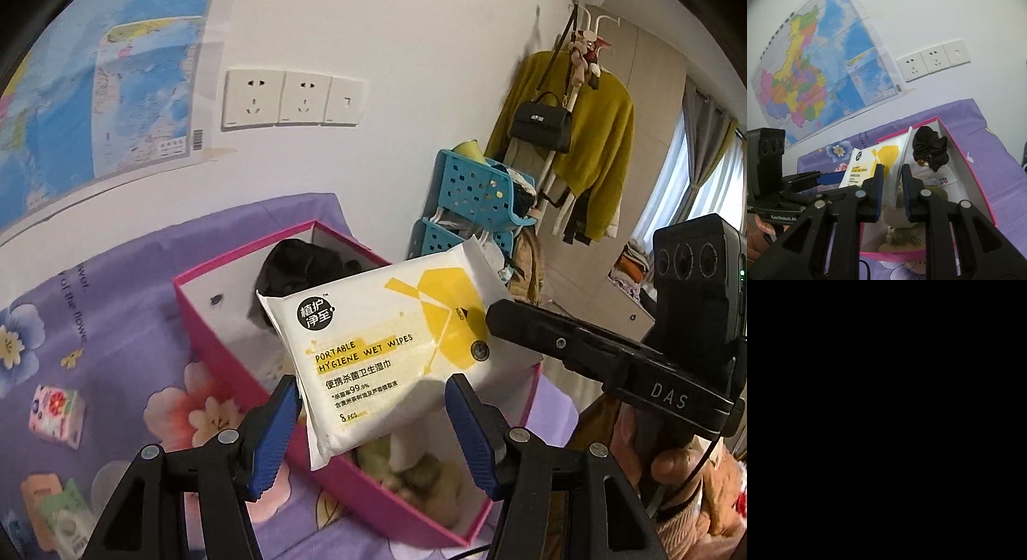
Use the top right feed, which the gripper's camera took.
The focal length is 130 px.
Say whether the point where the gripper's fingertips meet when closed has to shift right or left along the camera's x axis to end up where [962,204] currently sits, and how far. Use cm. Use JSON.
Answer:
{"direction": "right", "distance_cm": 4.0}

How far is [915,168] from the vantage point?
0.340m

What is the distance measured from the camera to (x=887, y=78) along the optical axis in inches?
16.96

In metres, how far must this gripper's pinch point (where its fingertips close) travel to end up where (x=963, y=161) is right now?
0.128

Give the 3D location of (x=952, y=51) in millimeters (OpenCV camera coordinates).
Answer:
(219, -294, 330)

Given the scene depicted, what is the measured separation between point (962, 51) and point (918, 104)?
0.264m

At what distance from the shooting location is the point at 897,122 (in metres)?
0.499

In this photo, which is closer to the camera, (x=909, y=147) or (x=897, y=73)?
(x=909, y=147)

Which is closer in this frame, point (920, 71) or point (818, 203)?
point (818, 203)

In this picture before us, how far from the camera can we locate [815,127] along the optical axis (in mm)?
603

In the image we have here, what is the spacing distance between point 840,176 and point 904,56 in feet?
1.317

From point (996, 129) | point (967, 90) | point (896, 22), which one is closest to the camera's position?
point (896, 22)

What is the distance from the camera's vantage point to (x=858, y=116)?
20.84 inches

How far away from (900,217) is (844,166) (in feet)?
1.168

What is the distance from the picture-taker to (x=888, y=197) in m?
0.122

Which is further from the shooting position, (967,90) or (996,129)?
(996,129)

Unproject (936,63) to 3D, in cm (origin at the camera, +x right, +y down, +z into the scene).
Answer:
(16.2, -25.6, 36.7)

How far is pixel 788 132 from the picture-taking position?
670mm

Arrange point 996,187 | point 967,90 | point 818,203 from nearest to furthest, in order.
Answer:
point 818,203 < point 996,187 < point 967,90

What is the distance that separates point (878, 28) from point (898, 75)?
190 mm

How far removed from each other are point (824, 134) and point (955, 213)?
2.166 feet

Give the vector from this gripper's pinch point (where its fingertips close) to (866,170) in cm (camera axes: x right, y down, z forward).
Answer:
(-3.1, 0.5, 2.7)

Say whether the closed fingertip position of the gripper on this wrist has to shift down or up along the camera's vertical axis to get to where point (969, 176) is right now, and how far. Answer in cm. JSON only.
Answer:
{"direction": "down", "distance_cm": 2.5}

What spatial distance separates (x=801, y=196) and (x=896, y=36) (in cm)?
48.0

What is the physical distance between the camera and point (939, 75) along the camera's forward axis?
1.277 ft

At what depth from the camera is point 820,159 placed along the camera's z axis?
0.657 meters

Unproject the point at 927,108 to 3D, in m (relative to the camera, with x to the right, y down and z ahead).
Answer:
(0.148, -0.114, 0.464)
